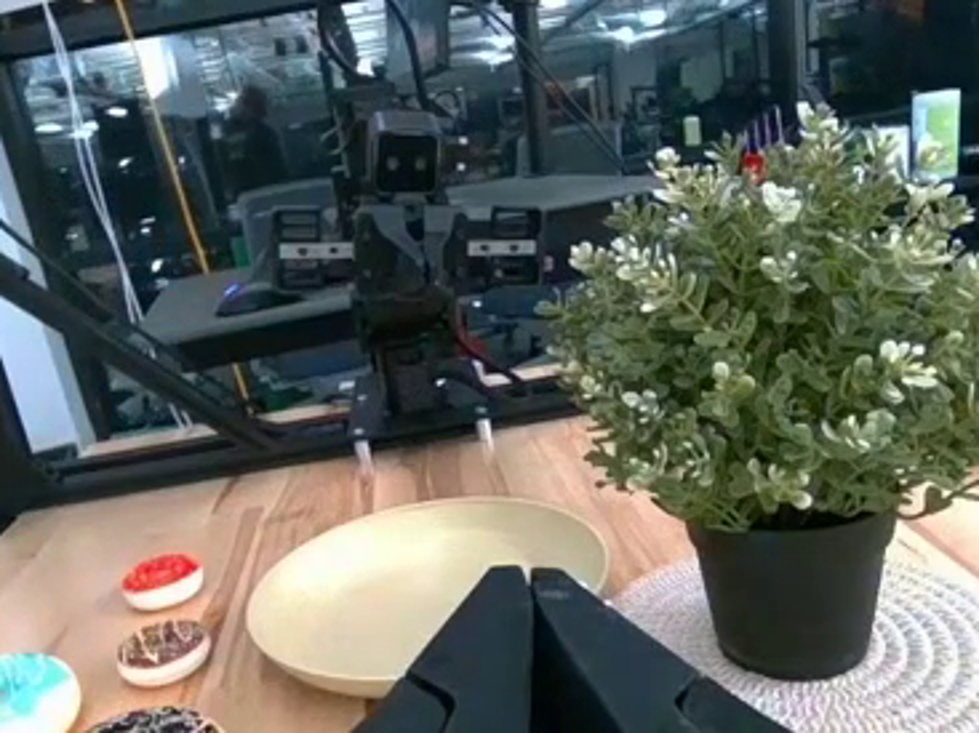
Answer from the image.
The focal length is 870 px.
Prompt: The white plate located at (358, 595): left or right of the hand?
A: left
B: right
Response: A: left

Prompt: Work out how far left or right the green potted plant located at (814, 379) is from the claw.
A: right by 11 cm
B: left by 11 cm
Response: A: right by 11 cm

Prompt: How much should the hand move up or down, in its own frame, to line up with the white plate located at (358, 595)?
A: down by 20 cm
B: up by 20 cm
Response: A: down by 20 cm

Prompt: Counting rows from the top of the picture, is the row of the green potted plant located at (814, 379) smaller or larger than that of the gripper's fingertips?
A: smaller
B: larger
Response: A: smaller

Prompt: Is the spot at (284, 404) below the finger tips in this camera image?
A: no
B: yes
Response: A: no

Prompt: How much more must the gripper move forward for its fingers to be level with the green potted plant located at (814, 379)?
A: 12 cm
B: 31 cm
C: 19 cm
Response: C: 19 cm

